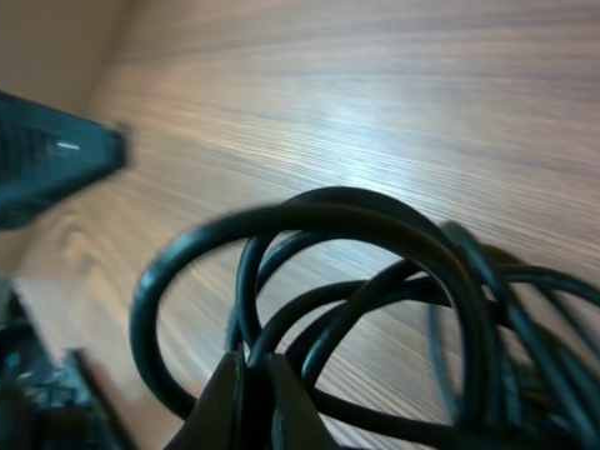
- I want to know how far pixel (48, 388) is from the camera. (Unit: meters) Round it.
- Roughly 0.53 meters.
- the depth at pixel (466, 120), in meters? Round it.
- Roughly 0.32 meters.
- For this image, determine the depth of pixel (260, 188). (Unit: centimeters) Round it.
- Roughly 43 centimeters.
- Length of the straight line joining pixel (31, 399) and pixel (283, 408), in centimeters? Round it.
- Roughly 48 centimeters.
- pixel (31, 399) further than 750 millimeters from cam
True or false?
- False.
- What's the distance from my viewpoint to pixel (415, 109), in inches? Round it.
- Roughly 14 inches.
